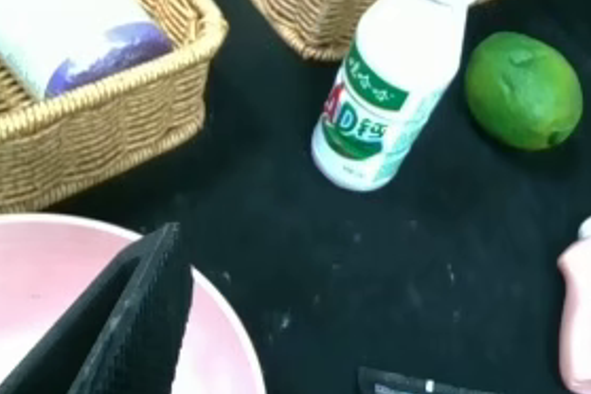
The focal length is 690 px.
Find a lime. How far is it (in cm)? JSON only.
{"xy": [524, 96], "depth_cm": 40.3}
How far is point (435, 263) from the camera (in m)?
0.376
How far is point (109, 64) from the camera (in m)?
0.298
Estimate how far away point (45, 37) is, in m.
0.294
